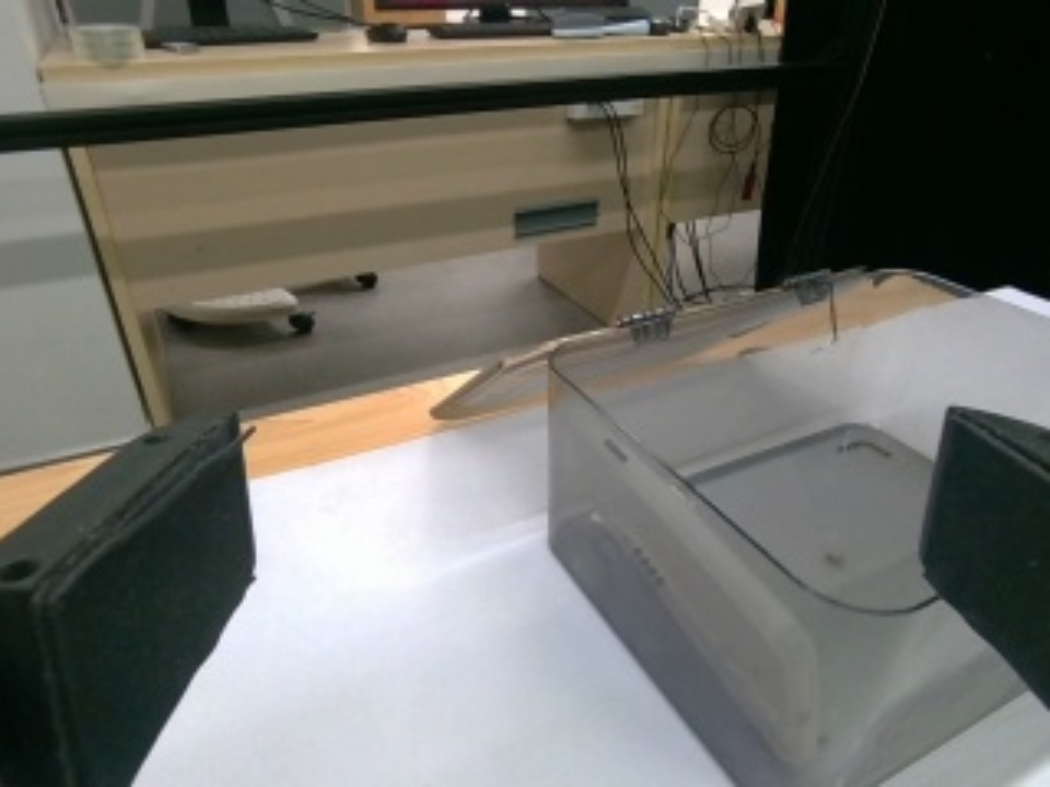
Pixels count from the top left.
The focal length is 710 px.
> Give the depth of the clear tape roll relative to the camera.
108.6 cm
